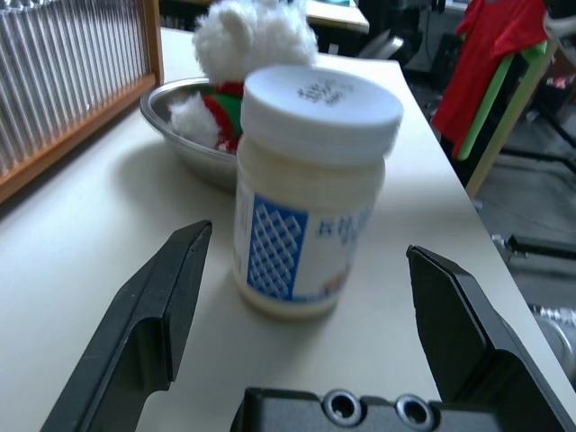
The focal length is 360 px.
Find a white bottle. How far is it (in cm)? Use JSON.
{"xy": [320, 126], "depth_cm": 12.0}
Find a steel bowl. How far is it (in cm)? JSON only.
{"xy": [212, 166], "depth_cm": 23.7}
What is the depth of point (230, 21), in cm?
22.3
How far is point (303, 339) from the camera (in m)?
0.177
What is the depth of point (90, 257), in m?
0.204
